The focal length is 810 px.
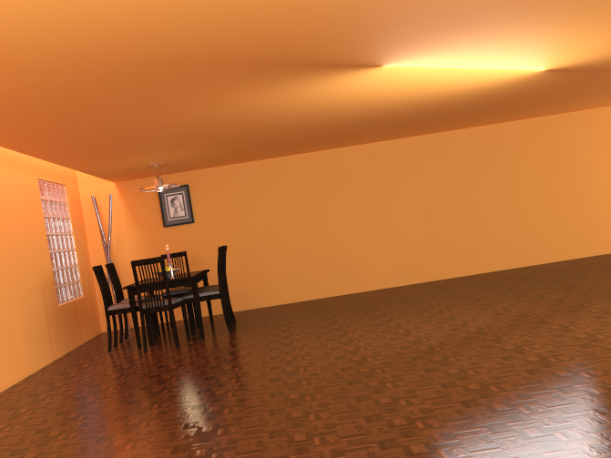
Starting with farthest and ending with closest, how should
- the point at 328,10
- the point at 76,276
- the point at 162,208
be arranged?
the point at 162,208, the point at 76,276, the point at 328,10

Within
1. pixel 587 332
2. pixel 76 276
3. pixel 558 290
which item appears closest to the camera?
pixel 587 332

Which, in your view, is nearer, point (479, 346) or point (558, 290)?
point (479, 346)

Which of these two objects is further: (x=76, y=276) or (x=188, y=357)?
(x=76, y=276)

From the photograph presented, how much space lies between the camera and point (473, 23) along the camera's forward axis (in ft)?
13.1

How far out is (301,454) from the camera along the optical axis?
3.07 m

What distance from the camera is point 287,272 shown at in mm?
9484

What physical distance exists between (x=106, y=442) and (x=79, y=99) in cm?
180

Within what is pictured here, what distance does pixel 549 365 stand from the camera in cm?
400

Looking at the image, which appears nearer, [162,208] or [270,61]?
[270,61]

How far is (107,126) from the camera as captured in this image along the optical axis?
5297mm

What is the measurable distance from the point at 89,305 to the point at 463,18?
20.7ft

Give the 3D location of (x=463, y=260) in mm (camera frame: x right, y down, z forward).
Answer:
(1865, 378, 9571)

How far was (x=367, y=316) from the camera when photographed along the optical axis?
7.10 metres

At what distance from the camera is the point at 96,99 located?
14.3ft

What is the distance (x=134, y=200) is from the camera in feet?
30.9

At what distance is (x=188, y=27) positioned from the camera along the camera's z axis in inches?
127

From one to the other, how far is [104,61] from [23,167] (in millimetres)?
4124

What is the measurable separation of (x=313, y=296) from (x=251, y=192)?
1420mm

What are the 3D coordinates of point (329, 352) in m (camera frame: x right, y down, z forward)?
(0.16, 0.83, 5.41)

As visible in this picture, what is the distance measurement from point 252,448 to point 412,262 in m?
6.47

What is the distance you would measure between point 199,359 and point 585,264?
4.73m

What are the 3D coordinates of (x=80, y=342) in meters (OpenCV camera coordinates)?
(-2.35, 1.19, 8.33)
